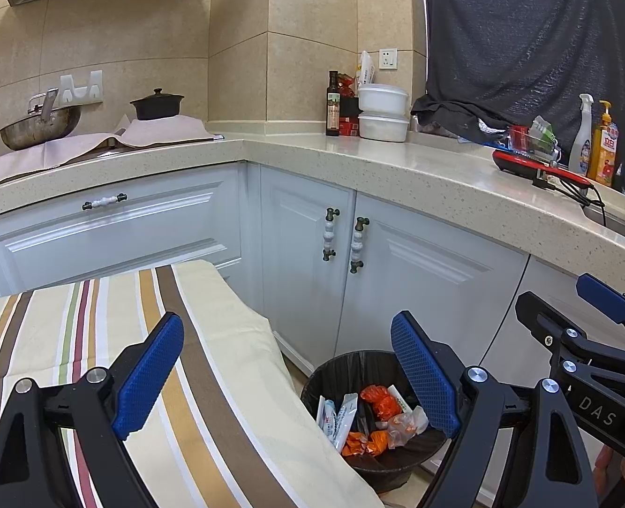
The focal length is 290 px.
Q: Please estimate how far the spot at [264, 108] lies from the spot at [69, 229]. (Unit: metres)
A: 0.691 m
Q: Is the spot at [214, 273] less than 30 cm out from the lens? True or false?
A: false
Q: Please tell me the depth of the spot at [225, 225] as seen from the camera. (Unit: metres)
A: 0.836 m
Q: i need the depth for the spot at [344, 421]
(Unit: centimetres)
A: 46.6 cm
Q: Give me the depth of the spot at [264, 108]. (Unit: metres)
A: 0.848 m
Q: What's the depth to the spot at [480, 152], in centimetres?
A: 77.0 cm
